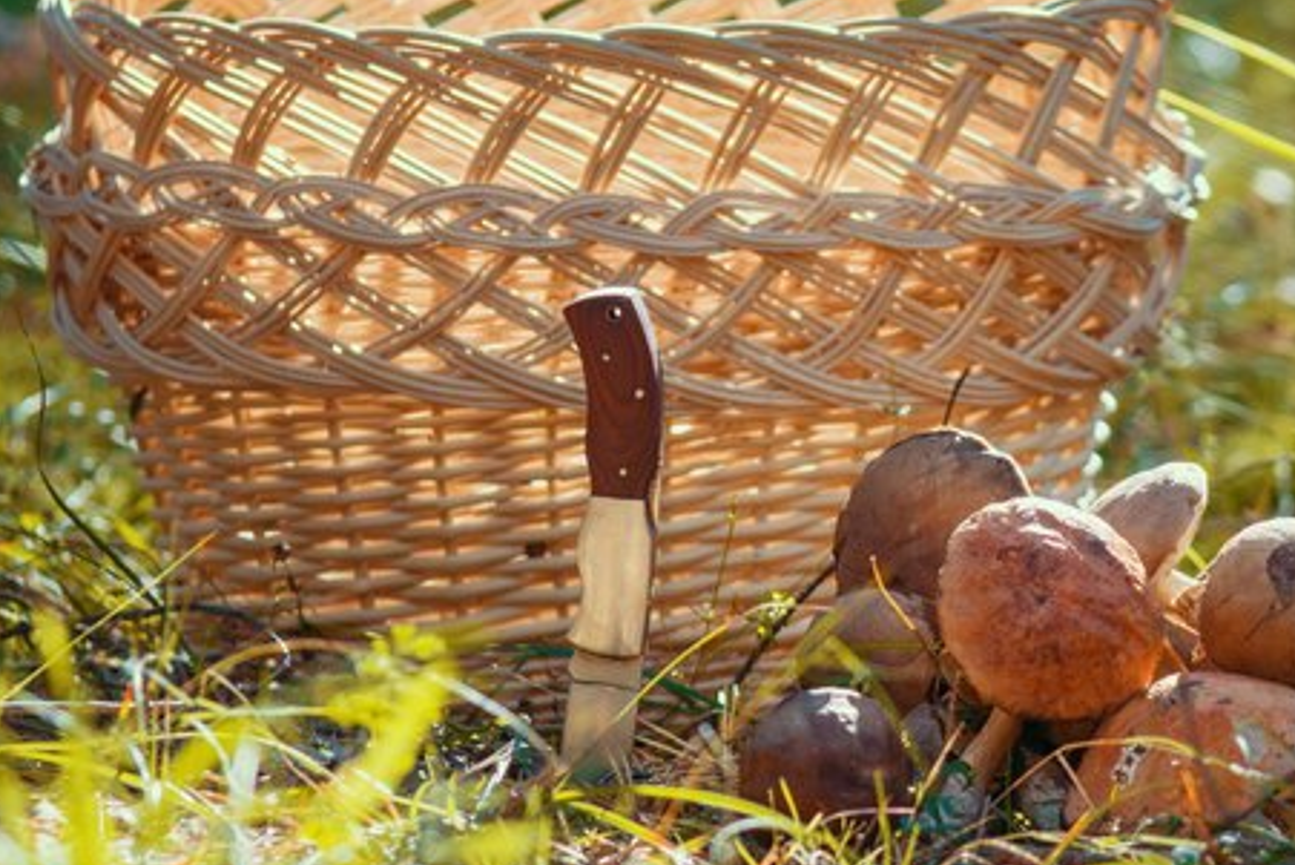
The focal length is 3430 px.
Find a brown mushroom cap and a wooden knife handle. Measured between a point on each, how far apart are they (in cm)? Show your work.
Brown mushroom cap: at (1195, 751), depth ≈ 102.5 cm
Wooden knife handle: at (618, 392), depth ≈ 105.2 cm
Gap across the image ≈ 20.5 cm
Depth gap = 105.2 - 102.5 = 2.7 cm
Total distance = √(gap across the image² + depth gap²) = √(20.5² + 2.7²) = 20.7 cm
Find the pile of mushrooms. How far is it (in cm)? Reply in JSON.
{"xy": [1118, 665], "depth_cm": 106.4}
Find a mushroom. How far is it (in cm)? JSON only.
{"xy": [1043, 619], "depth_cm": 104.9}
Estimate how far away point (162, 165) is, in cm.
120.7
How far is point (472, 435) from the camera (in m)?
1.199
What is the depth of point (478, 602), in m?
1.207
